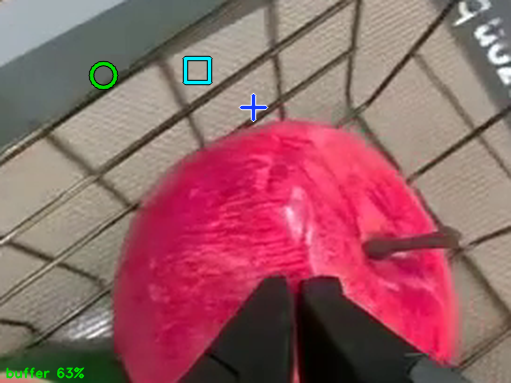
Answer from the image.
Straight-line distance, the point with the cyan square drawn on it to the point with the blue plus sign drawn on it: 2.3 centimeters.
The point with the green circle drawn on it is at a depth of 20.9 centimeters.
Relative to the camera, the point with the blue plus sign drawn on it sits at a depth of 20.6 centimeters.
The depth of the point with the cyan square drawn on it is 20.9 centimeters.
